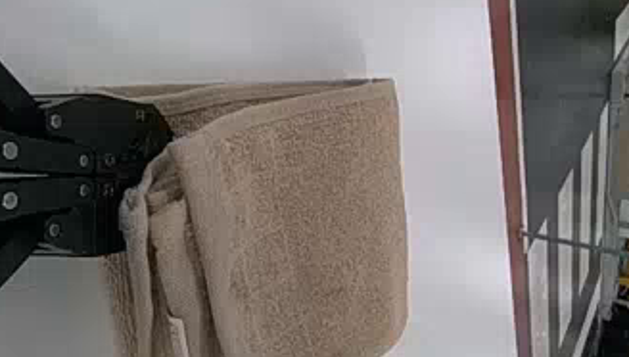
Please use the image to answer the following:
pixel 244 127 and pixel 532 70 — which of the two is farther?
pixel 532 70

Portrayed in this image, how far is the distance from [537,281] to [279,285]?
169.09 inches

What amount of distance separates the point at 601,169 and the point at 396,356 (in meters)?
6.584

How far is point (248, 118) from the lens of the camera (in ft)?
0.642

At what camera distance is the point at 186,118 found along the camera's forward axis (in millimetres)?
197

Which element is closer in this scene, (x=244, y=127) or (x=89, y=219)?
(x=89, y=219)

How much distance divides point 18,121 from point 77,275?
0.091 m

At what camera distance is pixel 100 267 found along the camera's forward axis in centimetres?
18.7

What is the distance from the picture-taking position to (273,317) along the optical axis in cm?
22.0

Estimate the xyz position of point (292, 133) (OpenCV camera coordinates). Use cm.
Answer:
(-1.1, -2.4, 21.7)

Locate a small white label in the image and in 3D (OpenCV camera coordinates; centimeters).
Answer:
[181, 344], at (-5.3, 6.7, 16.7)

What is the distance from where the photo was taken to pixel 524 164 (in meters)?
3.223

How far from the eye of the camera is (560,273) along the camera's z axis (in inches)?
177.10

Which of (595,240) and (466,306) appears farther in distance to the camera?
(595,240)

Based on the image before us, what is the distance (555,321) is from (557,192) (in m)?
1.539

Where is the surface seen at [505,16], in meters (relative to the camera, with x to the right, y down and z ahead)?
(1.220, -1.037, 2.612)

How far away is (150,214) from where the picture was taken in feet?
0.497

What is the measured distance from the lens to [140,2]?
0.615 feet
